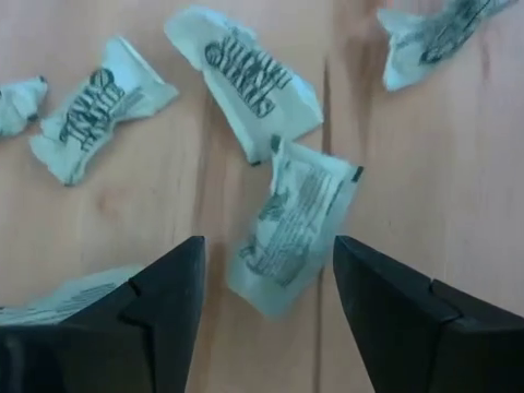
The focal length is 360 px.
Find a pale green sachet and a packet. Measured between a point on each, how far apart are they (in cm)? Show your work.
Pale green sachet: pixel (122, 93), depth ≈ 12.8 cm
Packet: pixel (281, 258), depth ≈ 10.9 cm
Gap across the image ≈ 7.8 cm
Depth gap = 12.8 − 10.9 = 1.9 cm
Straight-line distance = √(gap across the image² + depth gap²) = √(7.8² + 1.9²) = 8.0 cm
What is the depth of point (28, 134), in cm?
13.8
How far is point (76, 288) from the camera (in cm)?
12.0
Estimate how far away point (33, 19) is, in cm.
15.1
